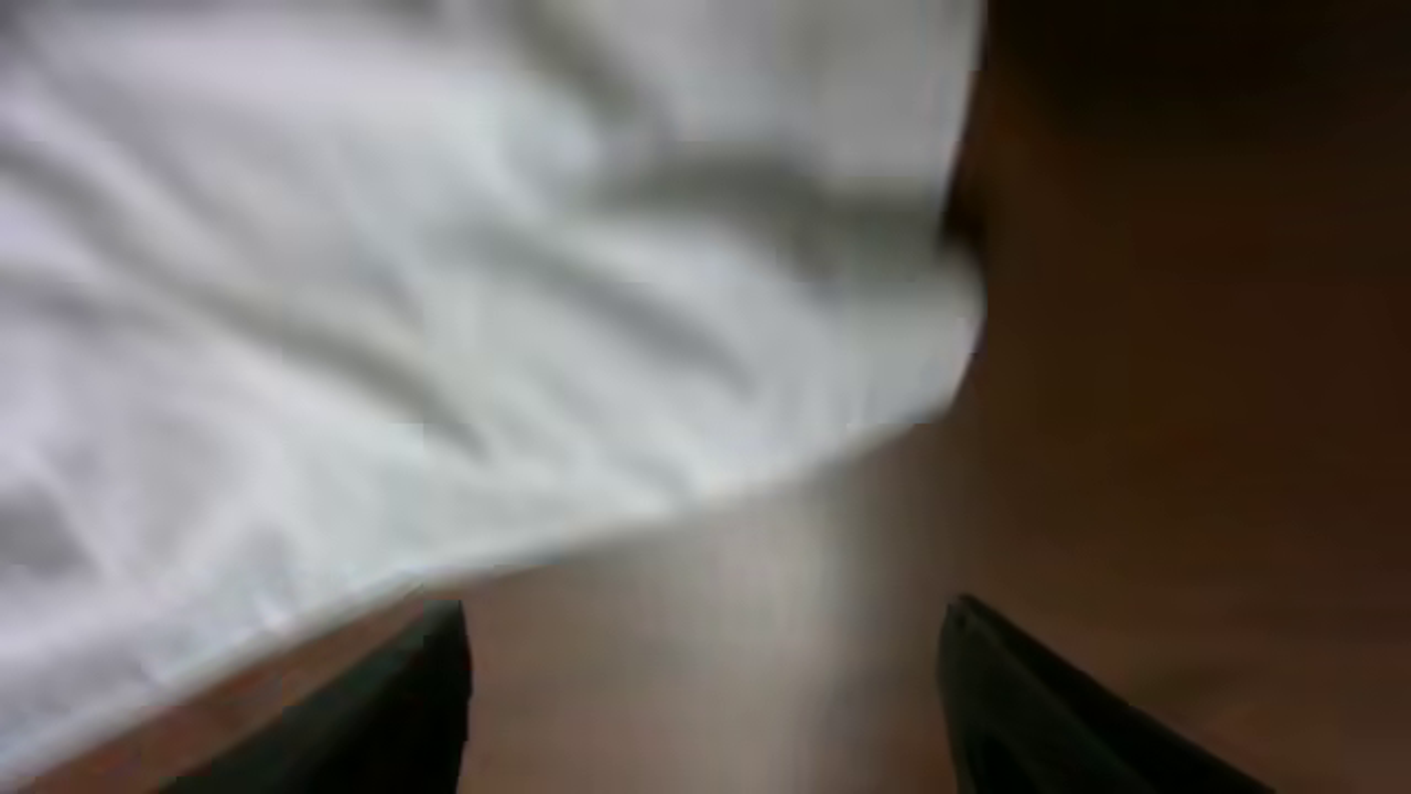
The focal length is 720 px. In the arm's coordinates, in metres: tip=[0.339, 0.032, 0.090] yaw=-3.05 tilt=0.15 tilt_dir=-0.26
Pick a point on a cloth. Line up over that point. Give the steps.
Cloth: at (442, 287)
Spot straight below the gripper: (756, 386)
Gap right in the picture ≈ -0.084 m
Gap up in the picture ≈ 0.024 m
Picture right, in the arm's axes = (cos(yaw), sin(yaw)) = (cos(-3.05), sin(-3.05)) = (-0.996, -0.091)
Picture up, in the arm's axes = (-sin(yaw), cos(yaw)) = (0.091, -0.996)
Move = gap right × picture right + gap up × picture up = -0.084 × (-0.996, -0.091) + 0.024 × (0.091, -0.996) = (0.086, -0.016) m
Goal = tip + move = (0.339, 0.032) + (0.086, -0.016) = (0.425, 0.016) m
Length of the move = √(0.086² + (-0.016)²) = 0.087 m
Lined up to begin with (within 0.02 m)? 0.087 ≥ 0.02, so no
